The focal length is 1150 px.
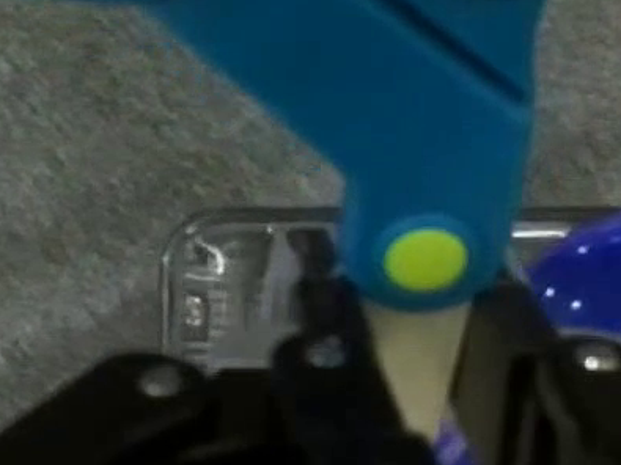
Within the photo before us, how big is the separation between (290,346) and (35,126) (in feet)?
0.548

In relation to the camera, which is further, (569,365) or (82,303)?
(82,303)

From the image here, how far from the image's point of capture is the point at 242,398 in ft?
0.420

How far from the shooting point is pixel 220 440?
0.395ft

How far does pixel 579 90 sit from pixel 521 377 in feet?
0.481

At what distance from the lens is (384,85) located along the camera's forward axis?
129 mm

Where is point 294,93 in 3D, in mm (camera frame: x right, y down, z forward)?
(-2, -16, 129)

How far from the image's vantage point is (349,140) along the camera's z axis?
134 millimetres

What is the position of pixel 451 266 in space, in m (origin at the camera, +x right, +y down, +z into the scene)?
(0.017, 0.004, 0.147)

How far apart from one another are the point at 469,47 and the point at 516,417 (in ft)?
0.152

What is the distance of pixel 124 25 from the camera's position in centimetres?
27.7

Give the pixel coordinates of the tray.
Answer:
(183, 324)

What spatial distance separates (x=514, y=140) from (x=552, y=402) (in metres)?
0.030

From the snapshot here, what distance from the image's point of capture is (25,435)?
0.109 metres

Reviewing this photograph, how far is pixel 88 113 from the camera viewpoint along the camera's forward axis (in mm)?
278

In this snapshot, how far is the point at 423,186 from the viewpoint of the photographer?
13.9cm

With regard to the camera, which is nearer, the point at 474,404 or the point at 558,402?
the point at 558,402
